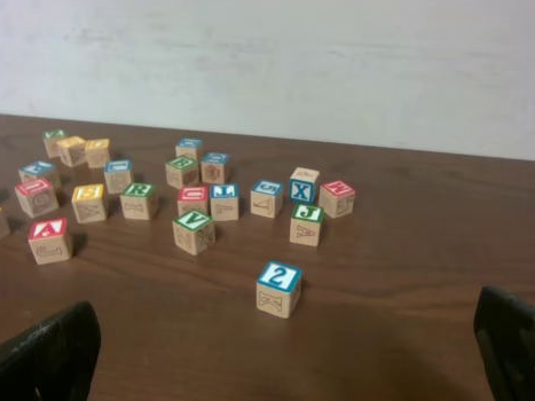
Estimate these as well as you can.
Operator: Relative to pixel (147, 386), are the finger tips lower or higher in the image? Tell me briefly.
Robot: The finger tips are higher in the image.
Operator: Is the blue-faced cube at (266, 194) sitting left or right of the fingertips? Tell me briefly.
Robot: From what I can see, left.
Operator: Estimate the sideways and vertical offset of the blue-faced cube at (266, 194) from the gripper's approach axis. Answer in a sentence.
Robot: Shift 1.4cm to the left and 10.2cm down.
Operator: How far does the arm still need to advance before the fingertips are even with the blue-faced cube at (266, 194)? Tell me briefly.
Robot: Estimated 30.3cm.
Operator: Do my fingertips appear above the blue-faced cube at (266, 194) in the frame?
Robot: No.
